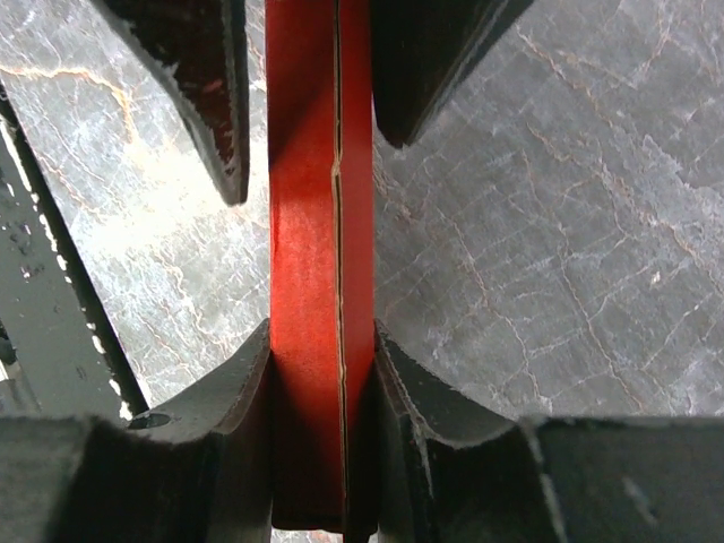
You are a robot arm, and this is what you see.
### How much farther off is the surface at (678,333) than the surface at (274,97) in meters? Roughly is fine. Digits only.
0.10

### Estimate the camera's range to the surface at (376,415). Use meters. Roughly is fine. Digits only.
0.10

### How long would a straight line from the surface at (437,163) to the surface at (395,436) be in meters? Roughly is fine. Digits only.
0.16

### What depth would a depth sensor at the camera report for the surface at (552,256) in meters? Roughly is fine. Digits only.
0.21

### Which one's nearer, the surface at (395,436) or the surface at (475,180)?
surface at (395,436)

